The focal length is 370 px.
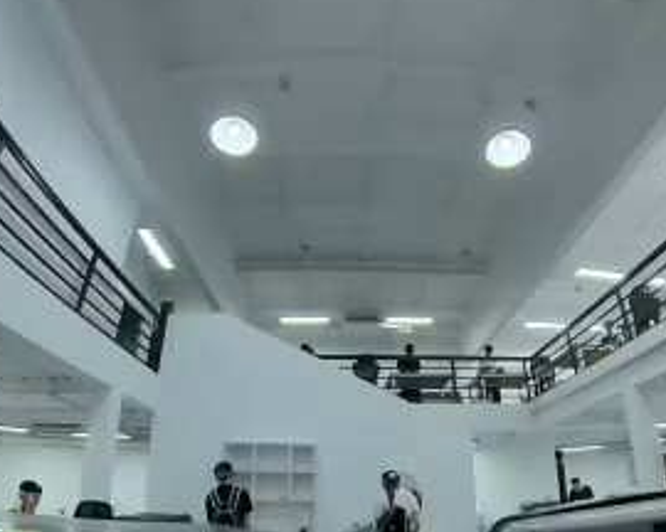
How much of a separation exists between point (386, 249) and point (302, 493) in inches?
145.09

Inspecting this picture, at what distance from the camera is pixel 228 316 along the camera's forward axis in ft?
15.691

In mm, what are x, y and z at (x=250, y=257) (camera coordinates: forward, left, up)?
(6038, 1313, 161)

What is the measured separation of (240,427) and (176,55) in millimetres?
3935

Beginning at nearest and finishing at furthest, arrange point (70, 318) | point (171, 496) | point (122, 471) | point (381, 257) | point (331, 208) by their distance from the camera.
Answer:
point (70, 318) < point (171, 496) < point (122, 471) < point (331, 208) < point (381, 257)

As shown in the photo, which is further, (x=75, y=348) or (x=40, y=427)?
(x=40, y=427)

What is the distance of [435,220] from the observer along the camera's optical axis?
203.97 inches

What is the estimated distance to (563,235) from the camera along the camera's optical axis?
493.6 centimetres

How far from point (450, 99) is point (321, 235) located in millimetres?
2558

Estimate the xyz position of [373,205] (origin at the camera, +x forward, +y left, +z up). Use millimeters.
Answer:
(5083, -532, 814)

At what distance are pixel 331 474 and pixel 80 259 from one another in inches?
132.87

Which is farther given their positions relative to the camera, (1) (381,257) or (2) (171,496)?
(1) (381,257)

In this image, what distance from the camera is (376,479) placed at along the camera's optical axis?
140.95 inches

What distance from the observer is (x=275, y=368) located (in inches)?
171.70

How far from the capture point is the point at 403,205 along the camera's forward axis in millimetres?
5021

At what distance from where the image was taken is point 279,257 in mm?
6016

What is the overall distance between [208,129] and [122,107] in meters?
0.973

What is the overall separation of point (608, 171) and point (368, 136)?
2915 mm

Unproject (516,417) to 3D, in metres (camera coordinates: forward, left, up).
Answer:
(5.122, -2.942, -2.291)

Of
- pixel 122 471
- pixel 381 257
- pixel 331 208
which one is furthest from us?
pixel 381 257

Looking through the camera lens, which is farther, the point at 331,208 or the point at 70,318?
the point at 331,208

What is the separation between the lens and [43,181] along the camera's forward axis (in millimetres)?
2808

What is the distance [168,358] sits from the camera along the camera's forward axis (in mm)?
4307
